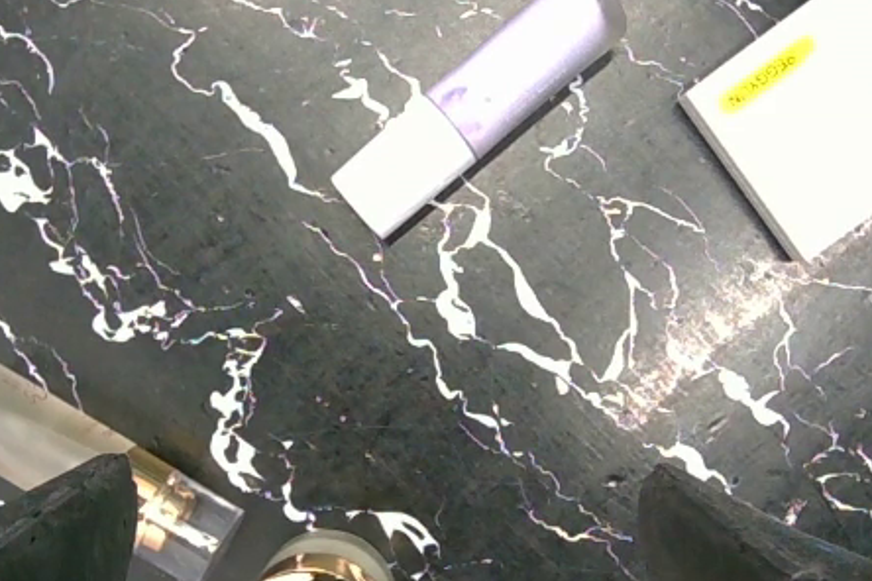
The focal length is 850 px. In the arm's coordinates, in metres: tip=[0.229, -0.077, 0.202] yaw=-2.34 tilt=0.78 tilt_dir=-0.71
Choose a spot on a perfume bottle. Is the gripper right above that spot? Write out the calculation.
Perfume bottle: at (4, 422)
Going straight down, the gripper lands at: (416, 373)
Offset right in the picture ≈ -0.154 m
Offset up in the picture ≈ -0.017 m
Picture right, in the arm's axes = (cos(yaw), sin(yaw)) = (cos(-2.34), sin(-2.34)) = (-0.696, -0.718)
Picture up, in the arm's axes = (-sin(yaw), cos(yaw)) = (0.718, -0.696)
Move = offset right × picture right + offset up × picture up = -0.154 × (-0.696, -0.718) + (-0.017) × (0.718, -0.696) = (0.095, 0.122) m
New position = tip + move = (0.229, -0.077) + (0.095, 0.122) = (0.324, 0.045) m
Length of the move = √(0.095² + 0.122²) = 0.155 m
Lined up (within 0.02 m)? 0.155 ≥ 0.02, so no
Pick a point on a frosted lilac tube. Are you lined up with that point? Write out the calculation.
Frosted lilac tube: at (554, 40)
Going straight down, the gripper lands at: (416, 373)
Offset right in the picture ≈ 0.048 m
Offset up in the picture ≈ 0.120 m
Picture right, in the arm's axes = (cos(yaw), sin(yaw)) = (cos(-2.34), sin(-2.34)) = (-0.696, -0.718)
Picture up, in the arm's axes = (-sin(yaw), cos(yaw)) = (0.718, -0.696)
Move = offset right × picture right + offset up × picture up = 0.048 × (-0.696, -0.718) + 0.120 × (0.718, -0.696) = (0.053, -0.118) m
New position = tip + move = (0.229, -0.077) + (0.053, -0.118) = (0.282, -0.195) m
Length of the move = √(0.053² + (-0.118)²) = 0.129 m
Lined up (within 0.02 m)? 0.129 ≥ 0.02, so no
